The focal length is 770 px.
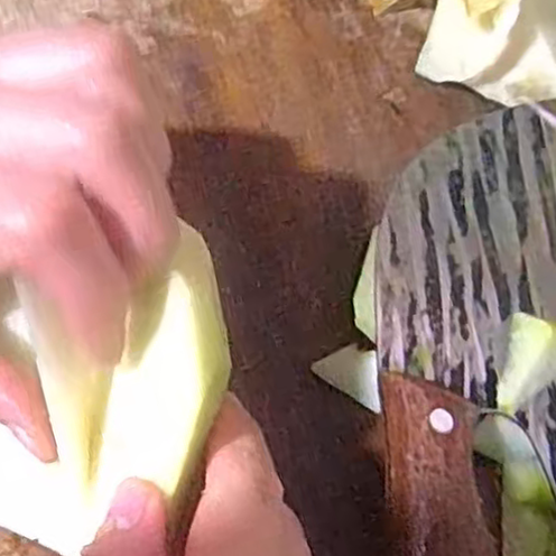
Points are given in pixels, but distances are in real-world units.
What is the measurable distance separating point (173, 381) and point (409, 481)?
0.256 ft

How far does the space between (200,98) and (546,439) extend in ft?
0.532

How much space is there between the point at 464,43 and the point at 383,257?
9.5cm

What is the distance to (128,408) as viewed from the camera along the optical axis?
0.185m

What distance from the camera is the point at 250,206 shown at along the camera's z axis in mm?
271

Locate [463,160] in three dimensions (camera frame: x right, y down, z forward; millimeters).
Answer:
(62, -38, 275)

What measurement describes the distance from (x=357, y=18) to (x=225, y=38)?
0.050 metres

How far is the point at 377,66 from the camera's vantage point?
29.7 centimetres

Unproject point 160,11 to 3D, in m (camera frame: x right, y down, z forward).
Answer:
(-0.043, -0.095, 0.291)

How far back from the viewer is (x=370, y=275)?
0.808 feet

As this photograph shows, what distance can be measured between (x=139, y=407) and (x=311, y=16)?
0.179 meters

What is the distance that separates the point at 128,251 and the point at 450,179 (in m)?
0.135

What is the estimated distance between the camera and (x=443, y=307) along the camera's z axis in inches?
9.77

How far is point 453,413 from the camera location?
0.225 metres

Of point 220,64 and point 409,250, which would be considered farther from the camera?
point 220,64

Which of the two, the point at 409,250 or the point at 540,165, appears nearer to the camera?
the point at 409,250

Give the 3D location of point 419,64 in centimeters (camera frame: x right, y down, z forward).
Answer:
(5.0, -7.6, 29.7)

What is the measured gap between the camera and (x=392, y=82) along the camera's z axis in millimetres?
296

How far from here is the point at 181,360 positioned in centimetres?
18.0

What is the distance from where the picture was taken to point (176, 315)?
0.181 meters
